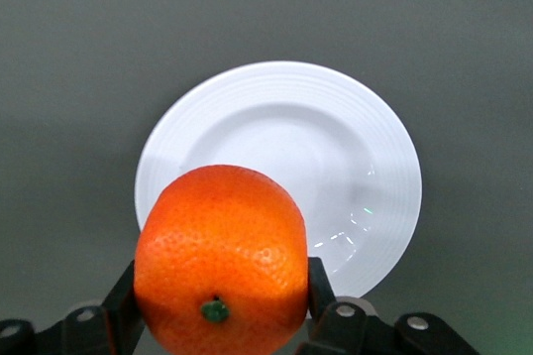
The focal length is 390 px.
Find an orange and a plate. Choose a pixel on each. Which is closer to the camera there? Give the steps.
Orange: at (221, 257), depth ≈ 12.0 cm
Plate: at (295, 122), depth ≈ 29.7 cm
Depths: 12.0 < 29.7
Closer: orange
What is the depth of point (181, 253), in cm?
12.2
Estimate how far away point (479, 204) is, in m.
0.337
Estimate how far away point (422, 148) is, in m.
0.320
